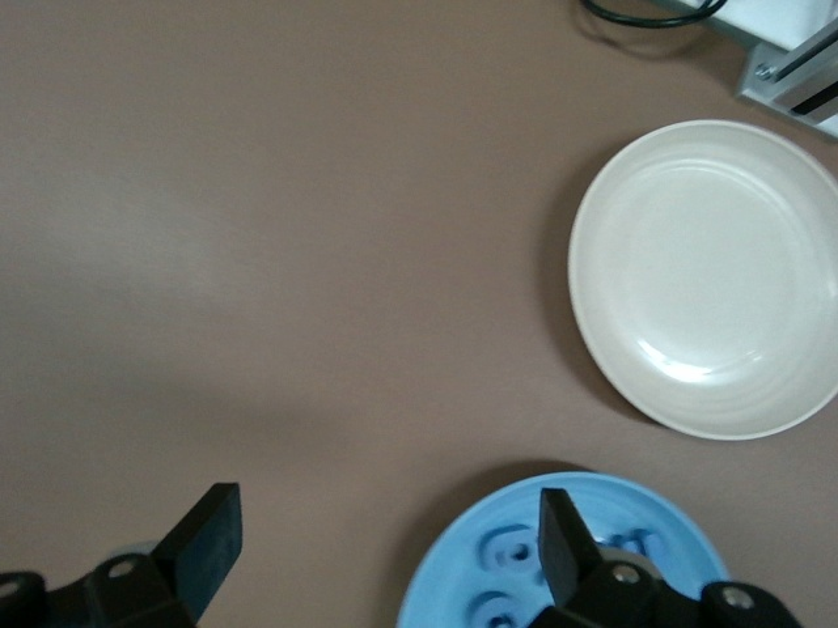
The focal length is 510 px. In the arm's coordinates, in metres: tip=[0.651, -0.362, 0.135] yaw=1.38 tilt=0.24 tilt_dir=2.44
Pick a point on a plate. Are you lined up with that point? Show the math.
Plate: at (702, 264)
Spot straight below the gripper: (379, 452)
Gap right in the picture ≈ 0.210 m
Gap up in the picture ≈ 0.113 m
Picture right, in the arm's axes = (cos(yaw), sin(yaw)) = (cos(1.38), sin(1.38)) = (0.190, 0.982)
Picture up, in the arm's axes = (-sin(yaw), cos(yaw)) = (-0.982, 0.190)
Move = gap right × picture right + gap up × picture up = 0.210 × (0.190, 0.982) + 0.113 × (-0.982, 0.190) = (-0.071, 0.228) m
Target = tip + move = (0.651, -0.362) + (-0.071, 0.228) = (0.580, -0.134) m
Distance to move = √((-0.071)² + 0.228²) = 0.239 m
Lined up (within 0.02 m)? 0.239 ≥ 0.02, so no
